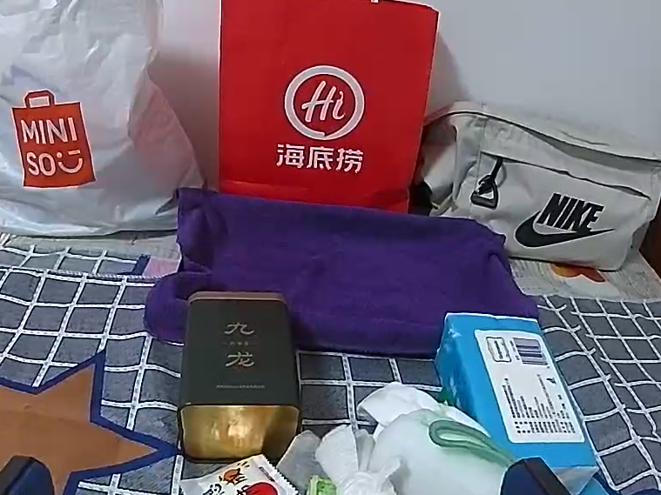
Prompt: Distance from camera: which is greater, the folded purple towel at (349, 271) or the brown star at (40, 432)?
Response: the folded purple towel

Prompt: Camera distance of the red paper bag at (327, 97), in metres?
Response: 0.537m

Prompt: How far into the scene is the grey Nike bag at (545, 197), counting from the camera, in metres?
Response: 0.574m

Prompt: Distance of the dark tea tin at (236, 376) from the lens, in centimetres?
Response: 34.7cm

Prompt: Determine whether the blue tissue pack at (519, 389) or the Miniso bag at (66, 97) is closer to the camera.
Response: the blue tissue pack

